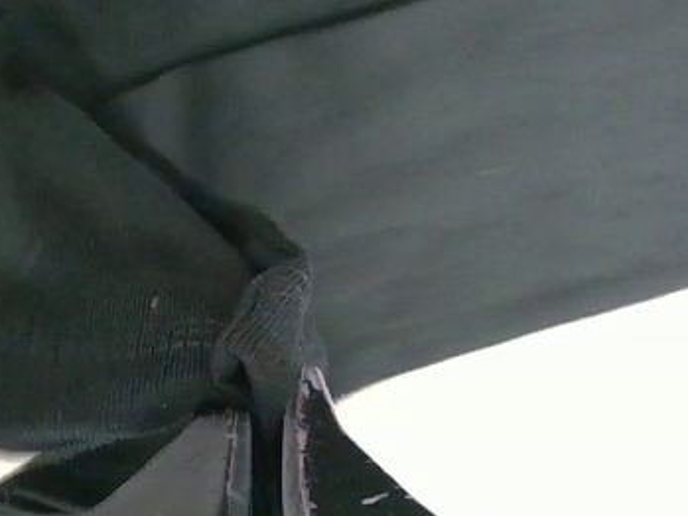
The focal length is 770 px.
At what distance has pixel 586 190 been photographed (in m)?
0.247

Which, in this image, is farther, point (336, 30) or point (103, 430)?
point (336, 30)

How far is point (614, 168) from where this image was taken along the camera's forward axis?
244 millimetres

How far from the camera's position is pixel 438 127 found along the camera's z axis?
23.2 cm

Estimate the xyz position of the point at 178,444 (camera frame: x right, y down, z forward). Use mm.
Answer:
(-22, 25, 100)

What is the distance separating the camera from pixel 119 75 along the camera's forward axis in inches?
8.29

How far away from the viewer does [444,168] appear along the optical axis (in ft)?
0.786

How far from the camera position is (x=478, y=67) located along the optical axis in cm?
22.3

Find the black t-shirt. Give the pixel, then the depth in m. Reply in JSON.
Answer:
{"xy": [513, 107], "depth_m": 0.230}

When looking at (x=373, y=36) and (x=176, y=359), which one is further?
(x=373, y=36)

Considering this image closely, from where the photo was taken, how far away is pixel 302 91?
0.730 ft

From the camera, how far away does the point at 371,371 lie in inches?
11.14

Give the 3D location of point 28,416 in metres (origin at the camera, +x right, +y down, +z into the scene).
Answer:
(-0.060, 0.030, 0.141)

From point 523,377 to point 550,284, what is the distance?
42 mm

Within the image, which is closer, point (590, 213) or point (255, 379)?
point (255, 379)

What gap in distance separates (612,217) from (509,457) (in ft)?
0.366

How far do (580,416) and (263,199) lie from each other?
0.503 feet

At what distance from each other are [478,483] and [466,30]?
7.41 inches
